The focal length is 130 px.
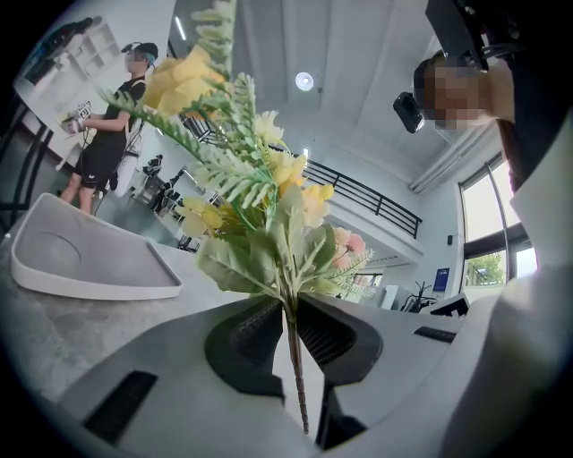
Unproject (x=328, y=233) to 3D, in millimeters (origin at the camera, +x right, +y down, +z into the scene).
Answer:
(33, 4, 110)

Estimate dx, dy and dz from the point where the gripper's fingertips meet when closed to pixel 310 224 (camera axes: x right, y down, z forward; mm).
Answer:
(11, -57, 8)

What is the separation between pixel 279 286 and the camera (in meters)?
0.101

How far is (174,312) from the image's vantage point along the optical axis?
0.179 m

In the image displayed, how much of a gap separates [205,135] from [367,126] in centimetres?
503.4

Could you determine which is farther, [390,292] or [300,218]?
[390,292]

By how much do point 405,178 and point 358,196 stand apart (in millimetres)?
1703

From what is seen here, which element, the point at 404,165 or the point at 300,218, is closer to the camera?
the point at 300,218

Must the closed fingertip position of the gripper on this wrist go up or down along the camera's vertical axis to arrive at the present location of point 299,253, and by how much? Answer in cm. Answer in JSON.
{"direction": "up", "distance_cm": 3.4}

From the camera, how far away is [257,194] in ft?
0.342

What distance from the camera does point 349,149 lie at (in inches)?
127.31

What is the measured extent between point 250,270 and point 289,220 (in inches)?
1.93

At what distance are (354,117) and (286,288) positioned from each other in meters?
4.749

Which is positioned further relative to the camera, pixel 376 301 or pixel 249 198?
pixel 376 301

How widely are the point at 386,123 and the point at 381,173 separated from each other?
4.673 feet

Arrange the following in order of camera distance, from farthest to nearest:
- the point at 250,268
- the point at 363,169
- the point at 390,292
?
the point at 363,169 → the point at 390,292 → the point at 250,268

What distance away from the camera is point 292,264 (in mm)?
101

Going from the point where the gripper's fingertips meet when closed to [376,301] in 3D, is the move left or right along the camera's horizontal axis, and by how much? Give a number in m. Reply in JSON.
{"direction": "right", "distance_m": 1.855}

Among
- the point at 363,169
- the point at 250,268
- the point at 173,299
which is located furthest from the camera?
the point at 363,169

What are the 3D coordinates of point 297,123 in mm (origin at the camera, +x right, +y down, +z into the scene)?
(296, -3239, 3581)

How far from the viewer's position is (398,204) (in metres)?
2.709

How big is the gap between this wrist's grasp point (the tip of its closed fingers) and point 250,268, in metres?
0.044

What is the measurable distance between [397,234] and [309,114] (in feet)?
13.952

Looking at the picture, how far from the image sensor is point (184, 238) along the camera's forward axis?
2252 millimetres

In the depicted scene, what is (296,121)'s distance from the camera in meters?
3.570

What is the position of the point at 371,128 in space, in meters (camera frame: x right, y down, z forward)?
(2.389, -2.887, 3.015)

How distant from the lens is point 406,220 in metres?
2.597
